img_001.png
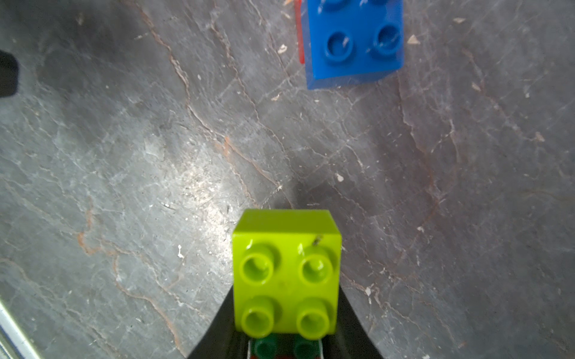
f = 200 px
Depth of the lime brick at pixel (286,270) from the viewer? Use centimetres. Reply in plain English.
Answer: I'd estimate 6.5 centimeters.
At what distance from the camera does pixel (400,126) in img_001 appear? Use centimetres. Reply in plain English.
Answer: 11.1 centimeters or so.
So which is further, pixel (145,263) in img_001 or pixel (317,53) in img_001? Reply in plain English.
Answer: My answer is pixel (145,263) in img_001.
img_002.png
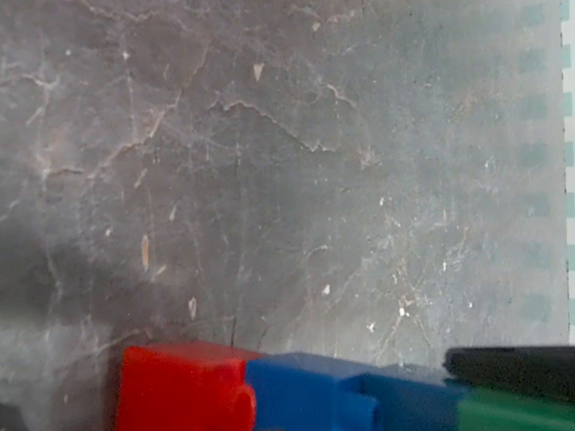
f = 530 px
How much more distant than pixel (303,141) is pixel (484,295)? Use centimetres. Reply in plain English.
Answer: I'd say 20.3 centimeters.
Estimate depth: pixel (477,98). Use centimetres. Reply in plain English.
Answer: 37.8 centimeters from the camera.
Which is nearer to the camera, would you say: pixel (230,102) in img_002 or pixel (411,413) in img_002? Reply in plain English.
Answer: The nearer one is pixel (411,413) in img_002.
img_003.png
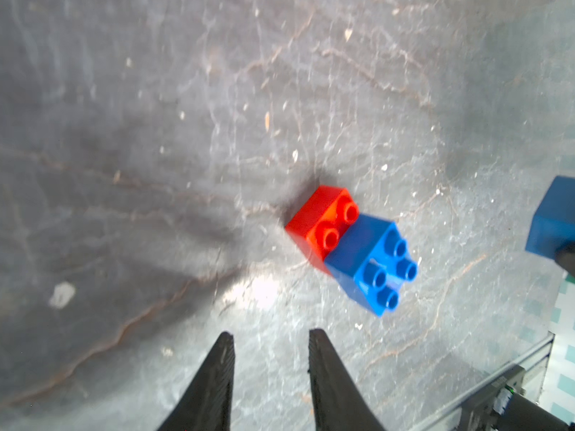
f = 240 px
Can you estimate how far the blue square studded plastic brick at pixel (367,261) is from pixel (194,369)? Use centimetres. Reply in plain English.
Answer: The distance is about 9.2 centimeters.
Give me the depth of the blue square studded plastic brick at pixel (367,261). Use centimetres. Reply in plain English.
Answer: That's 10.9 centimeters.
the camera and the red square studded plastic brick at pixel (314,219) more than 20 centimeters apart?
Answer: No.
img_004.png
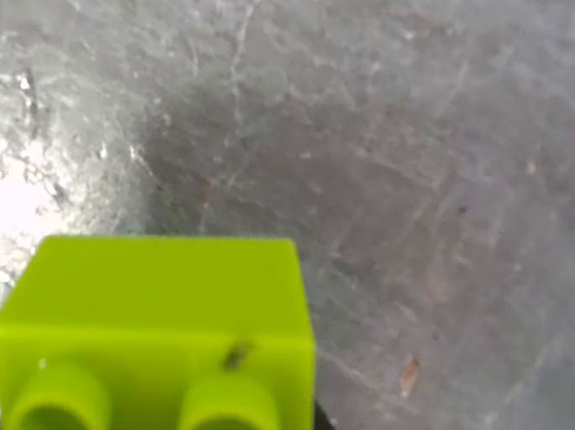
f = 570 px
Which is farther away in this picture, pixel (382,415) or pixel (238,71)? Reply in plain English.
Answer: I'd go with pixel (382,415).
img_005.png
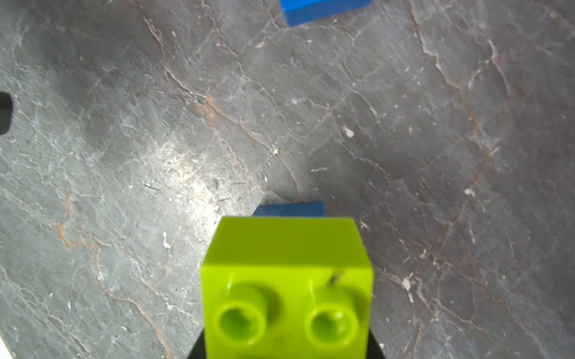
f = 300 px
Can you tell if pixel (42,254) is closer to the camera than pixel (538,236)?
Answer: No.
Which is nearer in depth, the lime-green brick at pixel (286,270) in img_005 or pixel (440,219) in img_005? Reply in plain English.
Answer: That would be the lime-green brick at pixel (286,270) in img_005.
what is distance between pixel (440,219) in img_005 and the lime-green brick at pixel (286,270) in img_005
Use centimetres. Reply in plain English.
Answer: I'd say 10.2 centimeters.
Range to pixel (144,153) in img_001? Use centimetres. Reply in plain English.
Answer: 11.1 centimeters from the camera.
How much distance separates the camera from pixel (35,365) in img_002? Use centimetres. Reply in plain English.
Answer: Maybe 9.2 centimeters.
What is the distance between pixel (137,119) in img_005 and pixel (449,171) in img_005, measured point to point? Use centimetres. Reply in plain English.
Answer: Roughly 14.6 centimeters in a straight line.
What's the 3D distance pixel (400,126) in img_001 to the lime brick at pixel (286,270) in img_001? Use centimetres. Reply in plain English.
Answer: approx 9.5 centimeters
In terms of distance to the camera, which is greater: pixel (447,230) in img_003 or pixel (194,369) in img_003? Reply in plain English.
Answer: My answer is pixel (447,230) in img_003.
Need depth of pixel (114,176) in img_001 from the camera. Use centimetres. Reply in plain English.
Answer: Close to 11.3 centimeters.
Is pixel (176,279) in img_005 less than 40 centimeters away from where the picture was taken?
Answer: Yes.
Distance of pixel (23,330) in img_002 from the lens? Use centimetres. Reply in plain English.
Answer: 9.0 centimeters.
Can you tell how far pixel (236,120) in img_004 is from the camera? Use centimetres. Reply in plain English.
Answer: Roughly 8.6 centimeters.
